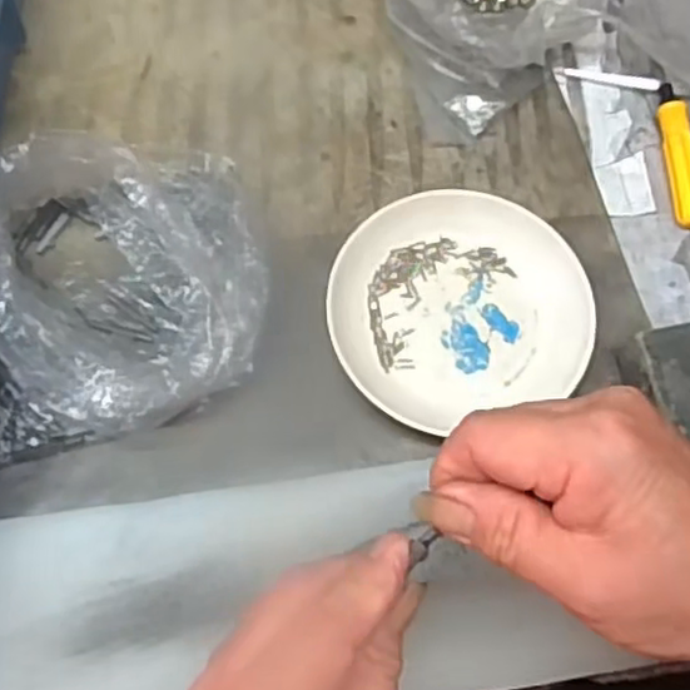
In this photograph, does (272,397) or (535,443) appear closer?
(535,443)

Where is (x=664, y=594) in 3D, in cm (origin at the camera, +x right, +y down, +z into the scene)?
(8.4, 6.5, 23.3)

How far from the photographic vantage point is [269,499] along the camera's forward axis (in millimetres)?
369

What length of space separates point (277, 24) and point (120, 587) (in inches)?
12.01

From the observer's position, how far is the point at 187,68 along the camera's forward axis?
0.45 metres

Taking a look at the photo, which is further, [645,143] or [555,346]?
[645,143]

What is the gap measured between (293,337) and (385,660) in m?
0.16

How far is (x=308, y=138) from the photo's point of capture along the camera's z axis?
1.439ft

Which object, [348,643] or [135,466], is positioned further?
[135,466]

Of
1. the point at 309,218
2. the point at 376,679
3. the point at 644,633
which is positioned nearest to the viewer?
the point at 644,633

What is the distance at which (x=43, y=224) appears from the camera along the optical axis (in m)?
0.41

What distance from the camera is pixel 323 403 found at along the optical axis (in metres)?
0.39

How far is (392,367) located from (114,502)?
13.7 cm

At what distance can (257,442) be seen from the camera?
38.8 centimetres

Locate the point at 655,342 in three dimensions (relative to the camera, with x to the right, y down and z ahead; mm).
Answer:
(135, -2, 378)

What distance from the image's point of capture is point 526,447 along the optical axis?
248mm

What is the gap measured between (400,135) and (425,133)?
14 millimetres

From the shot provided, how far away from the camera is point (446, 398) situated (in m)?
0.39

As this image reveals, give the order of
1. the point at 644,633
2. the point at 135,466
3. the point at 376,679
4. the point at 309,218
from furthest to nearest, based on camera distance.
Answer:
the point at 309,218 > the point at 135,466 > the point at 376,679 > the point at 644,633

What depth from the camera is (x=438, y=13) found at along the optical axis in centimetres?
42.7

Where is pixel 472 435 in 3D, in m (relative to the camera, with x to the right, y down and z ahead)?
(0.038, 0.027, 0.260)

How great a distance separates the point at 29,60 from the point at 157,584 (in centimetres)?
28.6
